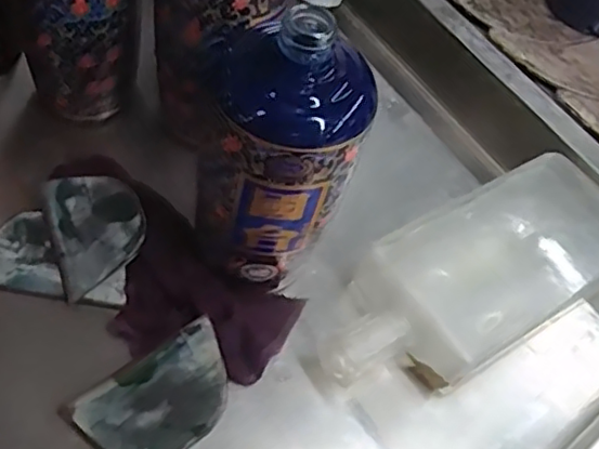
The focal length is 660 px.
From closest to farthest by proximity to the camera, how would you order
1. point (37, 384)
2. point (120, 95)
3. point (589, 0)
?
point (37, 384), point (120, 95), point (589, 0)

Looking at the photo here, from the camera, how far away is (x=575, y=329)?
44.8 cm

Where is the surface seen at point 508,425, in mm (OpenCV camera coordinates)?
(120, 116, 409)

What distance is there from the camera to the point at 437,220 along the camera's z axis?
1.396 feet

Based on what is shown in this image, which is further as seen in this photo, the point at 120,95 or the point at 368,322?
the point at 120,95

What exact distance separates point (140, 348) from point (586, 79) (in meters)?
0.412

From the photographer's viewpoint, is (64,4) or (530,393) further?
(530,393)

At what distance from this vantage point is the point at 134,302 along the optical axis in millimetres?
403

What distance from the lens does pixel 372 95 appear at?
31.2 cm

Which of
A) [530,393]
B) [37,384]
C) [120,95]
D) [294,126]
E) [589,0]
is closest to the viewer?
[294,126]

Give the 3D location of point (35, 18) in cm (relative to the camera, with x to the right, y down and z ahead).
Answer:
(-16.3, -12.7, 38.5)

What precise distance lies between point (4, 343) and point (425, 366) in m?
0.248

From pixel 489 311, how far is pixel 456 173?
14.6cm

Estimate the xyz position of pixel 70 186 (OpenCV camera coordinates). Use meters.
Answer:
(-0.148, -0.024, 0.414)

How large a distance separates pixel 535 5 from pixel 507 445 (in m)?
0.384

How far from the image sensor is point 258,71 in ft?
1.029

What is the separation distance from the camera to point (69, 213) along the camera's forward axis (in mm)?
409

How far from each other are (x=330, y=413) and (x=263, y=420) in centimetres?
4.0

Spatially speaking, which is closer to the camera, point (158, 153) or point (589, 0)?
point (158, 153)

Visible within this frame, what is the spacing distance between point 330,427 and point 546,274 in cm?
16.2

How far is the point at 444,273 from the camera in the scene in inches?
16.35

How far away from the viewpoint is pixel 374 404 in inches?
15.93

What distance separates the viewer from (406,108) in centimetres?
53.4
